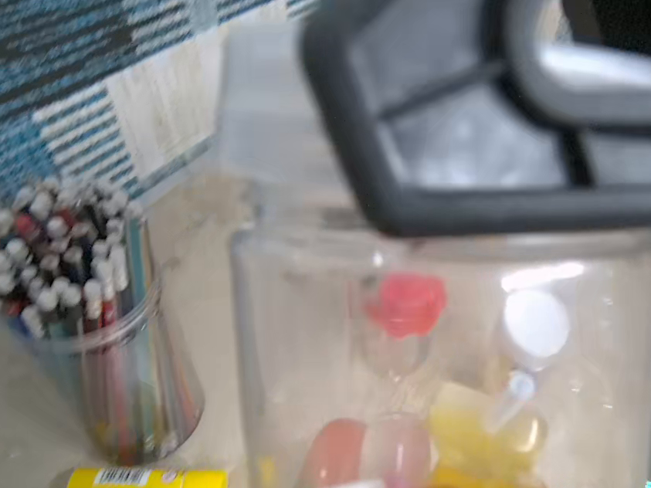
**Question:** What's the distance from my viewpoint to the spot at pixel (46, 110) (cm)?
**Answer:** Around 52.3 centimetres.

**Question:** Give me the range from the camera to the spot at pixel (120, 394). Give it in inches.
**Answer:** Around 13.7 inches.

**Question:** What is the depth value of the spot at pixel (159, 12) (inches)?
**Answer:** Around 22.4 inches.

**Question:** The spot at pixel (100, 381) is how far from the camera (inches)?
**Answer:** Around 13.2 inches.

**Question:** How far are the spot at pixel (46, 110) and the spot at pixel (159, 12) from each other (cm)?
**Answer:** Around 13.5 centimetres.

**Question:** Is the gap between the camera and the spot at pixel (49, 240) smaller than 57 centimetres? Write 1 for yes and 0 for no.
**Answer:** 1

